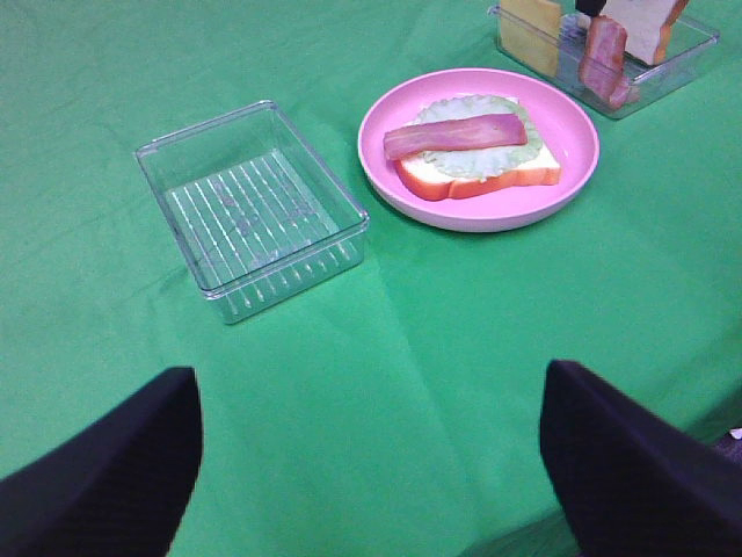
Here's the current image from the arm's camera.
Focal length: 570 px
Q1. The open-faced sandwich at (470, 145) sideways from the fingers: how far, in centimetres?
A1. right 9.6

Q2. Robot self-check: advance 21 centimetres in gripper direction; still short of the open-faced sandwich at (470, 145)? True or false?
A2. true

